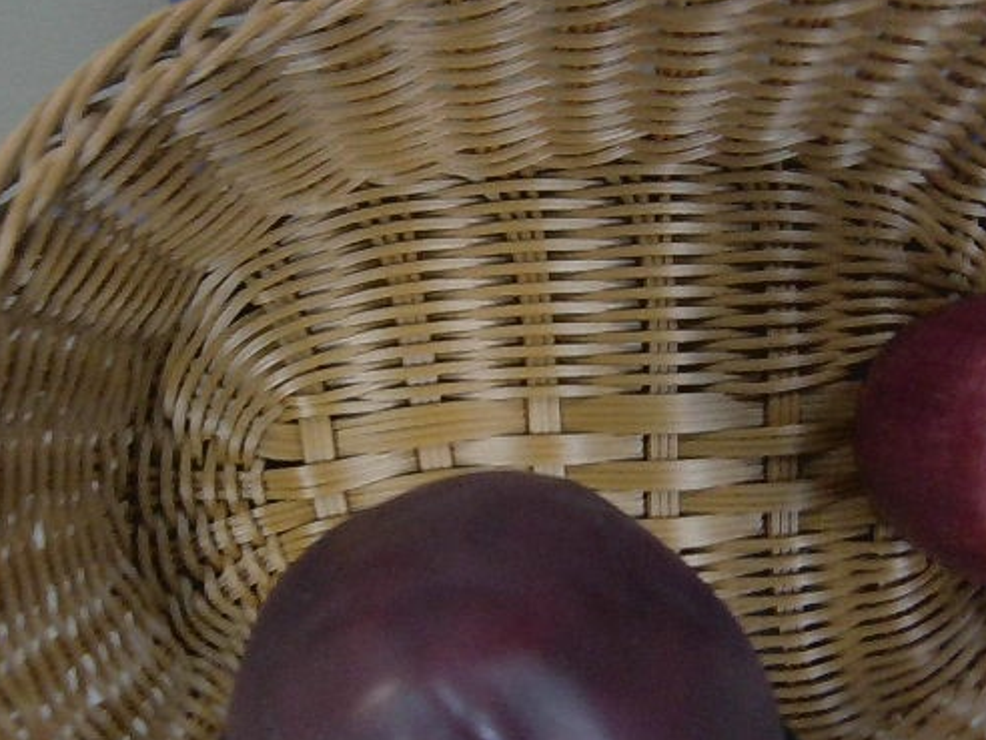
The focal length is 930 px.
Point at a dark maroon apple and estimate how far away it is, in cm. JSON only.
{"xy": [496, 702], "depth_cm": 11.0}
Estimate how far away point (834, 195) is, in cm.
25.8
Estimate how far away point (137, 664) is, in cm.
25.1
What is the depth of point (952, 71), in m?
0.226
